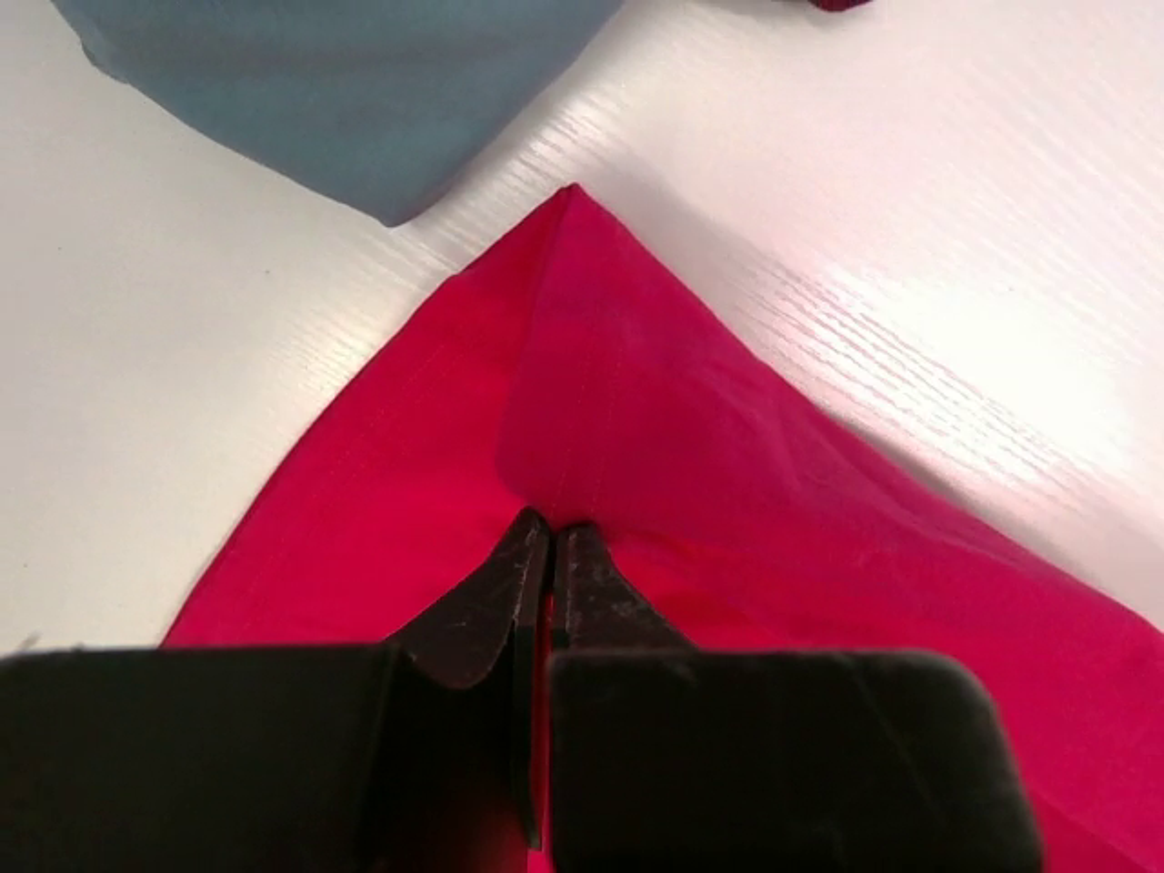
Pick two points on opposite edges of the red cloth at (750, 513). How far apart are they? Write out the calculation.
Physical span ~ 28.0 cm
Opposite edges: (332, 406), (1128, 611)
Apparent span = sqrt((1128 - 332)**2 + (611 - 406)**2) = 822 px
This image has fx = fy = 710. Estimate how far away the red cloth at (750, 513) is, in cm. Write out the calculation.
Depth = focal length * physical span / apparent span = 710 * 28.0 / 822 = 24.2 cm
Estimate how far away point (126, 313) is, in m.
0.23
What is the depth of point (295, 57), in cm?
16.1
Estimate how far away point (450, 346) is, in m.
0.23
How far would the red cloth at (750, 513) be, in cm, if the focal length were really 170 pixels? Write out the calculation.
Depth = focal length * physical span / apparent span = 170 * 28.0 / 822 = 5.8 cm
